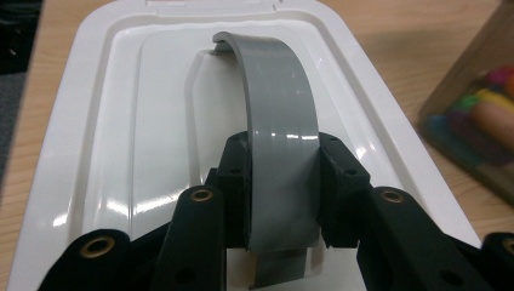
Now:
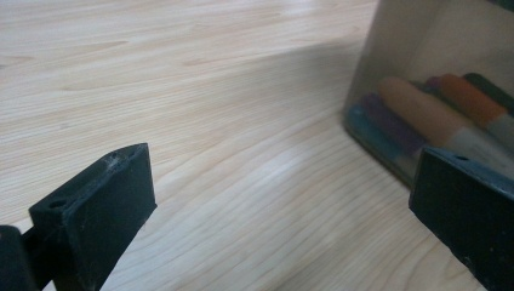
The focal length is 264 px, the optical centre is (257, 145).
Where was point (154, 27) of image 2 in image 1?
out of view
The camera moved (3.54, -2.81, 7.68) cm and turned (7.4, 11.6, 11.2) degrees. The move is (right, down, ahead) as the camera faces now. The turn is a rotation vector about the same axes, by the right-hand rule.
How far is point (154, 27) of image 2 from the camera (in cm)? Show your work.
In image 1: out of view, so can't triangulate
Depth: about 26.3 cm
